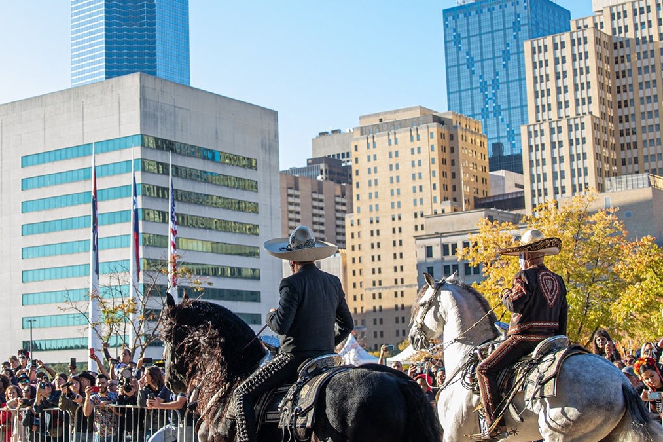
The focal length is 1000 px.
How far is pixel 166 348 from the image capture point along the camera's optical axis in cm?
820

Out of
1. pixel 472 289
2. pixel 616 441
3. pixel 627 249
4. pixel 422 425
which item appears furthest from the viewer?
pixel 627 249

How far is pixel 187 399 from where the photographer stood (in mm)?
13665

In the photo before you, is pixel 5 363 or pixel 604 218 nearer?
pixel 5 363

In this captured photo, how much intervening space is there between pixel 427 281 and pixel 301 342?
2835 mm

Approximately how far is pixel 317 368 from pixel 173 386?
1.33 m

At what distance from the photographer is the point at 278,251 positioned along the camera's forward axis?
8.17m

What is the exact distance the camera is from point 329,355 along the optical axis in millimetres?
7747

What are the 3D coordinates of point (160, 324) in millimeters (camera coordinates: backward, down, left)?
(-8187, 853, 1412)

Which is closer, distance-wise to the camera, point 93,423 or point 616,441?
point 616,441

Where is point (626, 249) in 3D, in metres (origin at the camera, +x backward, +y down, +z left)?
(-50.73, 1.44, -14.60)

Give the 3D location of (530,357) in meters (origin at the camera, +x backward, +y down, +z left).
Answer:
(-8.86, 1.19, -1.73)

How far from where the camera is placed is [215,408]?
7.90 meters

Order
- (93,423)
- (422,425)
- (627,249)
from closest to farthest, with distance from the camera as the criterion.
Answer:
(422,425), (93,423), (627,249)

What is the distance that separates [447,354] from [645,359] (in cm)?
357

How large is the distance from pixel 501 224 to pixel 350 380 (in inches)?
2042

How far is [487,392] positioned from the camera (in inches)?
353

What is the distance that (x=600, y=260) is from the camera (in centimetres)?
5580

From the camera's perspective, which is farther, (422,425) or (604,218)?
(604,218)

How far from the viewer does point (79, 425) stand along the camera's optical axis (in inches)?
607

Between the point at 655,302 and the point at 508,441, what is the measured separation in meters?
37.0

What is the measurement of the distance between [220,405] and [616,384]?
3.25 m

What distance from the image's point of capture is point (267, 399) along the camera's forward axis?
7625mm
